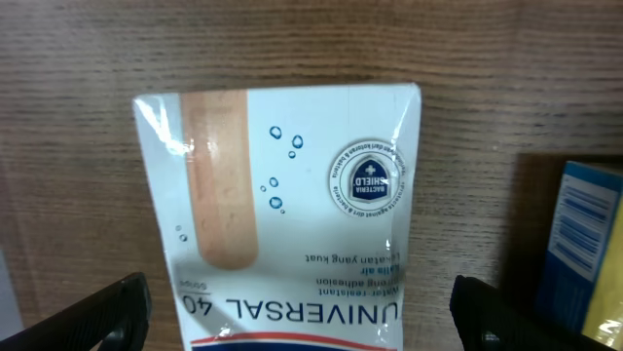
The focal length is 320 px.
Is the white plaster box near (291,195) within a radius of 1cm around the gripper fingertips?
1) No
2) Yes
1
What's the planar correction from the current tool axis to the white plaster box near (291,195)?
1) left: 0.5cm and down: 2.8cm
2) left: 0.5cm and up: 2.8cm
2
